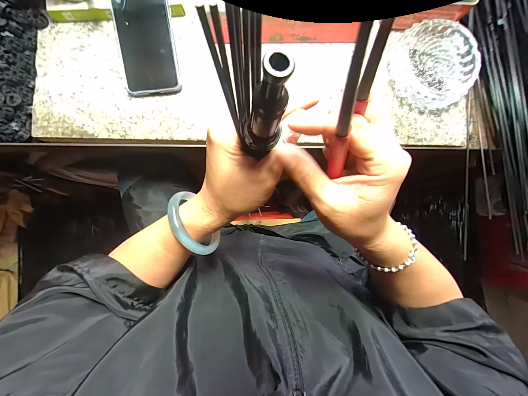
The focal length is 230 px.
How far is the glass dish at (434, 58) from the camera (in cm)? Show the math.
Endpoints: (388, 65), (481, 64)
True span ≈ 13.6 cm
Span in pixels = sqrt((481 - 388)^2 + (65 - 64)^2) = 93 px
Distance = focal length * true span / span in pixels = 230 * 13.6 / 93 = 33.6 cm
